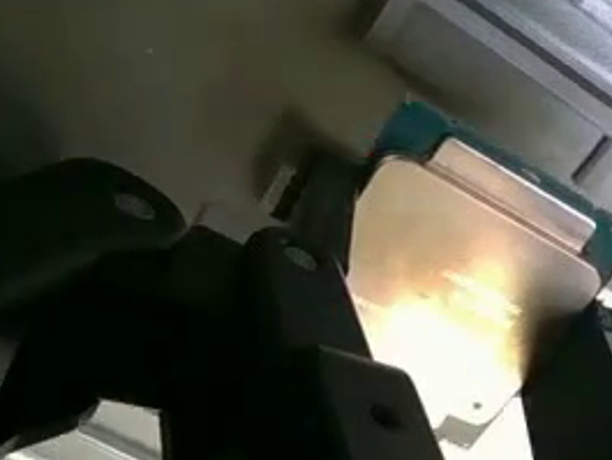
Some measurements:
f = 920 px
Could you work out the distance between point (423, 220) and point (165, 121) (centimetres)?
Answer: 8.6
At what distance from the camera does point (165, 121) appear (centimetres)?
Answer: 20.5
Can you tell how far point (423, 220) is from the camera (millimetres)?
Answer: 137
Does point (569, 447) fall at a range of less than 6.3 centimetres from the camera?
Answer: No.
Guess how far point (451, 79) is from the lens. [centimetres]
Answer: 18.5
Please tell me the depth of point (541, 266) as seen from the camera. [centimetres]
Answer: 13.9
